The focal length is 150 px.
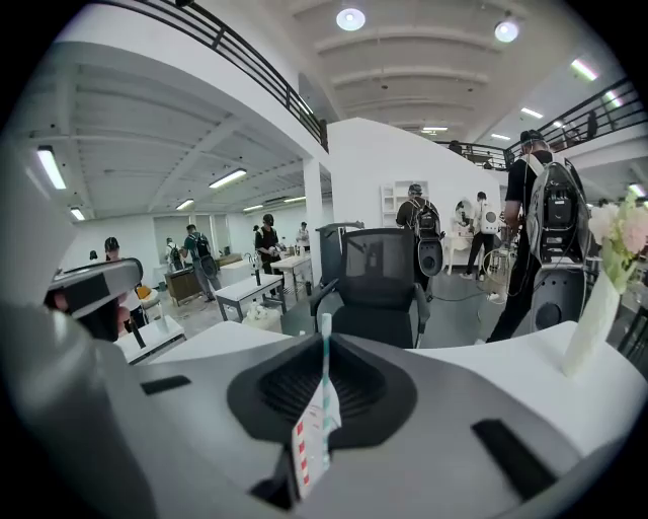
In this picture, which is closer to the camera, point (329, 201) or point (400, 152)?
point (400, 152)

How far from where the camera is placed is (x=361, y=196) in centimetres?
331.0

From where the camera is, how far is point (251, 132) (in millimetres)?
1868

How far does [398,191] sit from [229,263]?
6305 mm

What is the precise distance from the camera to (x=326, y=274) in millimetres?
2600

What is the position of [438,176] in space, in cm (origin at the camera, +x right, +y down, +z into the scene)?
(244.6, -178.2, 265.7)

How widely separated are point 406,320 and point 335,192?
341.5 cm

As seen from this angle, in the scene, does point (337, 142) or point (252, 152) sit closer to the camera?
point (252, 152)

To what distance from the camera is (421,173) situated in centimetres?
275.5

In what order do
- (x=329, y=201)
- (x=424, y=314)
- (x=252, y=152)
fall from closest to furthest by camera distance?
(x=424, y=314)
(x=252, y=152)
(x=329, y=201)

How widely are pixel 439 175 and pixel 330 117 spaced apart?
14.399ft

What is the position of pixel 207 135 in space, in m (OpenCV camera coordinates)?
(-1.820, -1.877, 1.581)

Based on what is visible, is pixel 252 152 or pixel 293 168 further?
pixel 293 168

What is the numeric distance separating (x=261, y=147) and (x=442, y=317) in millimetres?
3949

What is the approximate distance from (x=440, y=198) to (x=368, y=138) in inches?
84.38

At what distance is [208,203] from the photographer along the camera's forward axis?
4768 mm

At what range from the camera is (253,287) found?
155.9cm

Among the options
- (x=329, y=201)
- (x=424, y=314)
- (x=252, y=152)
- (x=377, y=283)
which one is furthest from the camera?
(x=329, y=201)

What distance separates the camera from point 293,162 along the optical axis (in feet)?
10.70

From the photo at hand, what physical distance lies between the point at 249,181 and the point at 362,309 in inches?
180.00

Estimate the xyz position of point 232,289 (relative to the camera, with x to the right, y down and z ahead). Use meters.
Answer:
(-1.061, 0.347, 1.546)

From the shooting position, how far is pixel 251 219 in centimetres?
707.6

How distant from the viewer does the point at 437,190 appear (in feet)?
8.93
